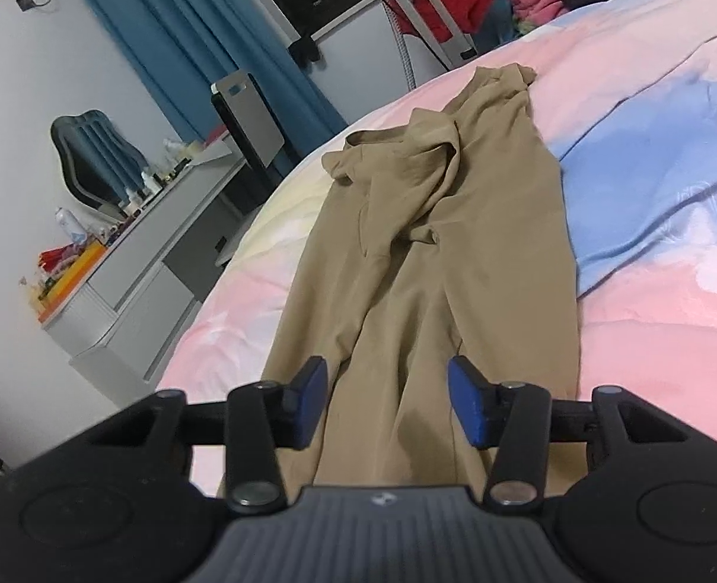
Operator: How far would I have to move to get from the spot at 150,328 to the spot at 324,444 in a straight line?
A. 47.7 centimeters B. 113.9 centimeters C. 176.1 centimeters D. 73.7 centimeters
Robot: B.
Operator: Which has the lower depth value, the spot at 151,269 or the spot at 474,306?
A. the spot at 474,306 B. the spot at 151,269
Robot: A.
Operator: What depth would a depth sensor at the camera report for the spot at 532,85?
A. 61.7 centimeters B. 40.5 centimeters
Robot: B.
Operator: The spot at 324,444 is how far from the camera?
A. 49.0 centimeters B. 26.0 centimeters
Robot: B.
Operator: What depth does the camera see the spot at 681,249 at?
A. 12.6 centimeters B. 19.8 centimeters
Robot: B.
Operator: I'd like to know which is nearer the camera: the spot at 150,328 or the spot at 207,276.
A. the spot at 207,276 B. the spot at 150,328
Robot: B.
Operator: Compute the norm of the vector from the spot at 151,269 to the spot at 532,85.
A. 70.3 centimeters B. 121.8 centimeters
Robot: B.
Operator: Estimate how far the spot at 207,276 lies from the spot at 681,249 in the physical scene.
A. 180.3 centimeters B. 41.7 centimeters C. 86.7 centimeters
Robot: A.
